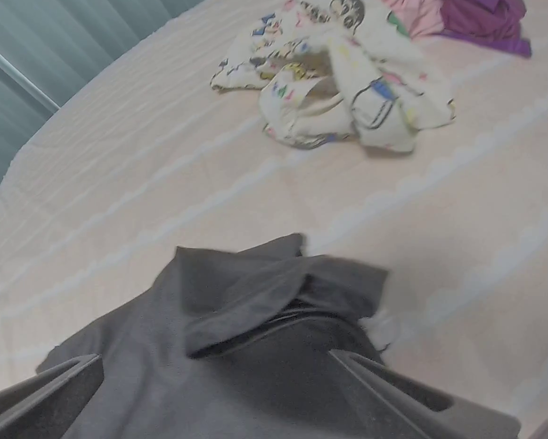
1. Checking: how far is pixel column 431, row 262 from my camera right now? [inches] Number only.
5.8
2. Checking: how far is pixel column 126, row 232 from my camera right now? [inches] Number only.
9.2
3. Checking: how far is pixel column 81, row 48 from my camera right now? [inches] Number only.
34.1
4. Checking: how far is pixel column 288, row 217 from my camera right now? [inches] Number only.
7.5
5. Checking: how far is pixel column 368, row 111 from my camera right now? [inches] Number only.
5.7
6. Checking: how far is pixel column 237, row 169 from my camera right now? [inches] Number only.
9.0
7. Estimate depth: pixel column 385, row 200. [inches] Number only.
6.9
